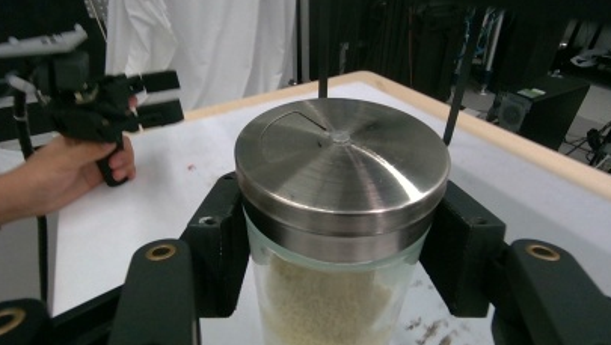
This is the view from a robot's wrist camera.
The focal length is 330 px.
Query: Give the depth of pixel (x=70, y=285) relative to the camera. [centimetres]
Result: 26.8 centimetres
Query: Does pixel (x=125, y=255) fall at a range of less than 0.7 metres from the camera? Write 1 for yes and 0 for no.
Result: 1
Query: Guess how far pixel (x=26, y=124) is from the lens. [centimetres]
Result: 36.0 centimetres
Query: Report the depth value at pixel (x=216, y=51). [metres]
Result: 1.642 metres
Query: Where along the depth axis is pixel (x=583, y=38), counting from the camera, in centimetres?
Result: 260.1 centimetres
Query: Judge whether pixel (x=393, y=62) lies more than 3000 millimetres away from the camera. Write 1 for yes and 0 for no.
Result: 0
